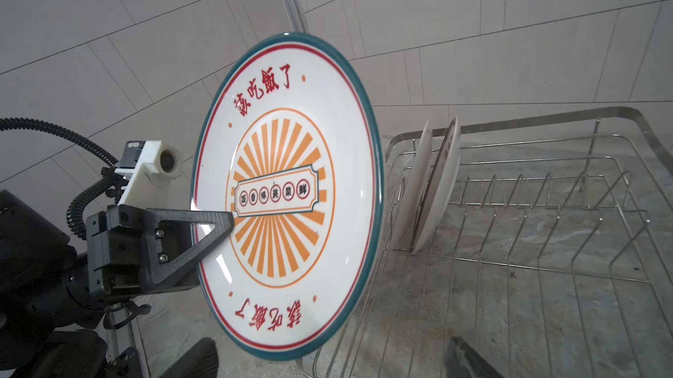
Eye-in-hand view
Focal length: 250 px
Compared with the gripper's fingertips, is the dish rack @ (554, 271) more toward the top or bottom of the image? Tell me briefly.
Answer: The dish rack @ (554, 271) is closer to the top edge than the gripper's fingertips.
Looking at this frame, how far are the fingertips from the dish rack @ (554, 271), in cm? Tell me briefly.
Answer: roughly 36.4cm
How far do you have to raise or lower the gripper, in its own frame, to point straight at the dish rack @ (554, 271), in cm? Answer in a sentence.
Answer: Move 11.9cm down.
